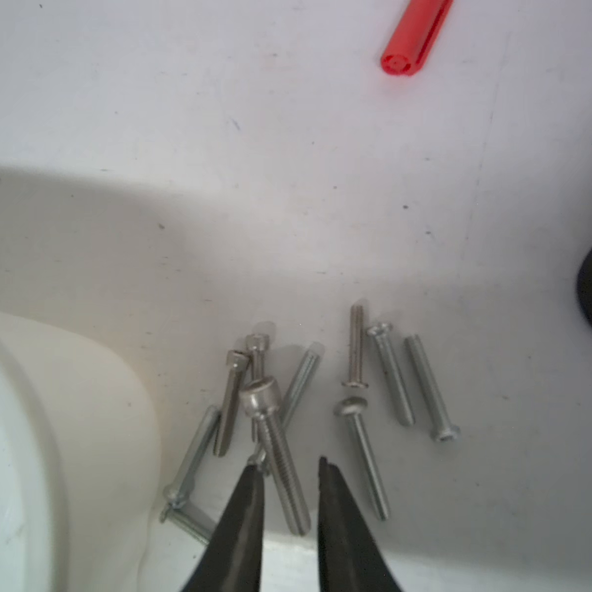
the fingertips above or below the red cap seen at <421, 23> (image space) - below
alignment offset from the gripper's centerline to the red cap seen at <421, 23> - 4.8 cm right / 11.6 cm up
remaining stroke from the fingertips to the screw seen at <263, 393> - 2.4 cm
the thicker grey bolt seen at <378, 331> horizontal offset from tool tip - 3.2 cm right
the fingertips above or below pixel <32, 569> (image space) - above
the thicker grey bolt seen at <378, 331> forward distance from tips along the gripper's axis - 3.5 cm
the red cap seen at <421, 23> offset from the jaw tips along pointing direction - 8.4 cm
